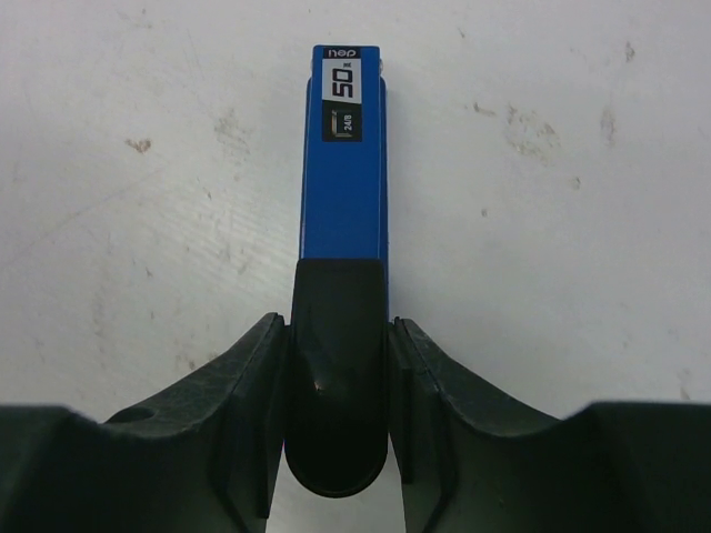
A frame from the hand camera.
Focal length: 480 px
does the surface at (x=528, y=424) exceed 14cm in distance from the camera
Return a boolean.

false

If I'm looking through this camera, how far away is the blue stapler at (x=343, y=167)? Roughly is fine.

15cm, roughly.

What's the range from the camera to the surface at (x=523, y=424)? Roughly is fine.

About 7cm from the camera.

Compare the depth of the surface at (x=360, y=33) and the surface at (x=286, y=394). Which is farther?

The surface at (x=360, y=33) is deeper.

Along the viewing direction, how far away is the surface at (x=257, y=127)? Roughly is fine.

About 20cm.

